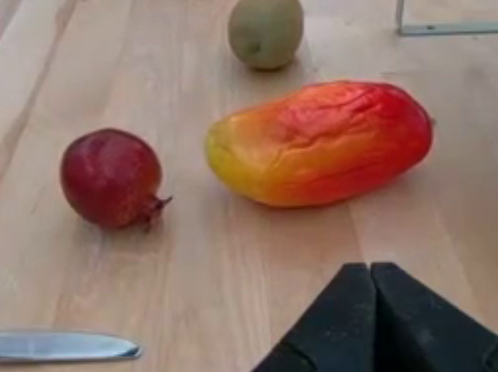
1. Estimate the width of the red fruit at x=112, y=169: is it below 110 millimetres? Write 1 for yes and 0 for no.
1
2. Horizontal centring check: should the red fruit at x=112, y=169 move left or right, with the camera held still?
right
